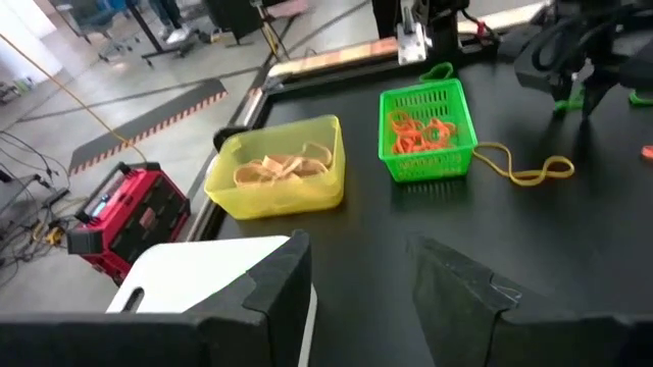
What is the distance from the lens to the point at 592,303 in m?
0.281

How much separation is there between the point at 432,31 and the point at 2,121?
5409mm

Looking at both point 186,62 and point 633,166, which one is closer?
point 633,166

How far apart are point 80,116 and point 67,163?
1045mm

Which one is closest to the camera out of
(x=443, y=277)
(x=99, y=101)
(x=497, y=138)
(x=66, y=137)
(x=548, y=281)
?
(x=443, y=277)

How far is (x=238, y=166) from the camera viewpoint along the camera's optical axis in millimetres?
521

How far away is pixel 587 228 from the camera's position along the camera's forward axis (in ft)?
1.071

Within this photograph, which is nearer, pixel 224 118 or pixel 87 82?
pixel 224 118

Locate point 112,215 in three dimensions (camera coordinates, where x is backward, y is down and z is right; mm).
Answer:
(-1444, 128, -955)

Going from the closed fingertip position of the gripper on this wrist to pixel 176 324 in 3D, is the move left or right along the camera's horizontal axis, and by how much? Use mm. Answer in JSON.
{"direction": "left", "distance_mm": 26}

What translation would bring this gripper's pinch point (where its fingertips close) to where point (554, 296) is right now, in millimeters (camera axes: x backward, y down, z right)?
(-184, 79, 192)

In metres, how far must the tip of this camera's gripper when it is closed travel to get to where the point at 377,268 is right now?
0.269

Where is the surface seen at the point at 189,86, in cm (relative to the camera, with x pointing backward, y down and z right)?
(-336.6, -102.9, -143.5)

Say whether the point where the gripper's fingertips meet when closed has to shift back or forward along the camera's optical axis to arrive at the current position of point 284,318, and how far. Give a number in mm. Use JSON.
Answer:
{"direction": "back", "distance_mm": 42}

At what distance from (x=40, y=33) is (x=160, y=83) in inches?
101.80

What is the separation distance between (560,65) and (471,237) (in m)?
0.201

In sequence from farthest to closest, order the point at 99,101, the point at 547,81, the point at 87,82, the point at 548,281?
the point at 87,82, the point at 99,101, the point at 547,81, the point at 548,281

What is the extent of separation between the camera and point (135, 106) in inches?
134.74

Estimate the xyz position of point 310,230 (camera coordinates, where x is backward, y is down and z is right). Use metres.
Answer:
(-0.431, 0.058, -0.025)

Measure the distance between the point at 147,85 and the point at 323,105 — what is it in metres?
3.892

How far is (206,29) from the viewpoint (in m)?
4.376

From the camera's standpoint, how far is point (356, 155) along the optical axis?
20.05 inches

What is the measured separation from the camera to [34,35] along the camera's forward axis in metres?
4.509

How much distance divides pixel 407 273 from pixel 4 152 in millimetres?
4417

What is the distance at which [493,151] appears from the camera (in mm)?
433

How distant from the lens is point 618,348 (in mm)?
36

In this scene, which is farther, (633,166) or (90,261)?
(90,261)
